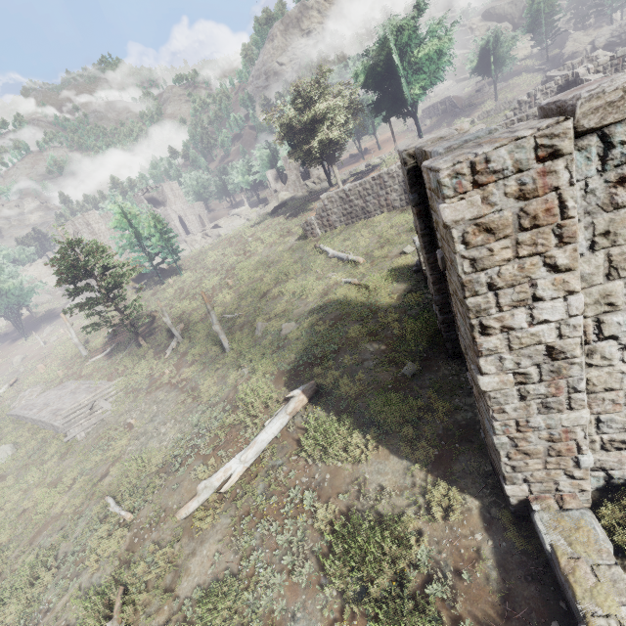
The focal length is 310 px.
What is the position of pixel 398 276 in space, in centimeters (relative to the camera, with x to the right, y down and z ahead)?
(428, -183, 1565)

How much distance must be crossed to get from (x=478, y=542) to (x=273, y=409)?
6.89 meters

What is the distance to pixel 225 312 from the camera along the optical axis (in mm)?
23328

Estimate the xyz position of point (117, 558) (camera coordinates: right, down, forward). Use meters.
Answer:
(-5.61, 7.05, 9.00)

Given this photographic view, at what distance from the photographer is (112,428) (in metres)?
17.3

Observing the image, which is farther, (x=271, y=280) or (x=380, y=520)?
(x=271, y=280)

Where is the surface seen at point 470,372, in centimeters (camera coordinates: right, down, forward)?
(295, 110, 584)

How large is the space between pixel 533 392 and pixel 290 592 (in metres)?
6.46

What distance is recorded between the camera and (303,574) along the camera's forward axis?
22.0 ft

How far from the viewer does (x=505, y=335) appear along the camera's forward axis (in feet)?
14.1

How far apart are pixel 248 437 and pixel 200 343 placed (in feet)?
36.8

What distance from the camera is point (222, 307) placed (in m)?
24.3

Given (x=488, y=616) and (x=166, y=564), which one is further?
(x=166, y=564)

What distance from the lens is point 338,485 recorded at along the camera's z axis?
8.22 metres

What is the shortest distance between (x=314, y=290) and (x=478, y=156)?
15451 millimetres

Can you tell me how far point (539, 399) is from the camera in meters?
4.70

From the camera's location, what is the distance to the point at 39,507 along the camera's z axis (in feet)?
45.9

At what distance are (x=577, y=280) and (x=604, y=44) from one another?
61665 mm

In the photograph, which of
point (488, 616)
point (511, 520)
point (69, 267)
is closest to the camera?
point (488, 616)

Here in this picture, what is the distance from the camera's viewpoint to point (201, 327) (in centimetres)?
2236

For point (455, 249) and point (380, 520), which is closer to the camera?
point (455, 249)

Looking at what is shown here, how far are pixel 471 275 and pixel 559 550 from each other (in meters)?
4.62

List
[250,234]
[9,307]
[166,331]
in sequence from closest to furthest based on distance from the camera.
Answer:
[166,331] → [250,234] → [9,307]
